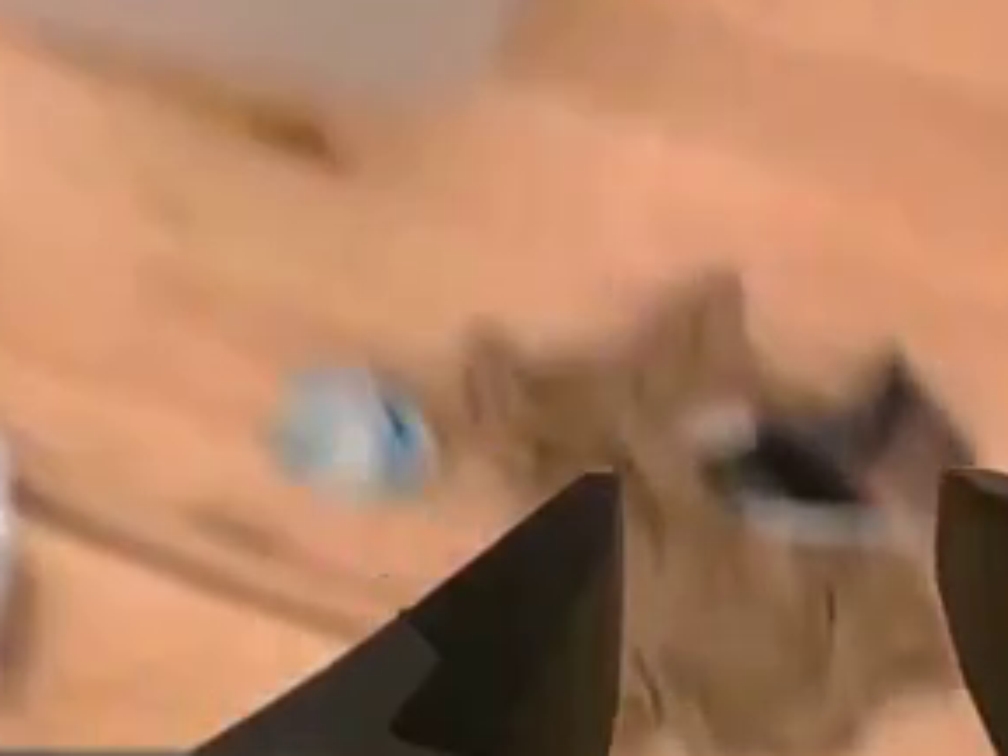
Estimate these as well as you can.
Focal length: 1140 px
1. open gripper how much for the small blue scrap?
50 mm
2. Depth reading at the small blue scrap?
329 mm
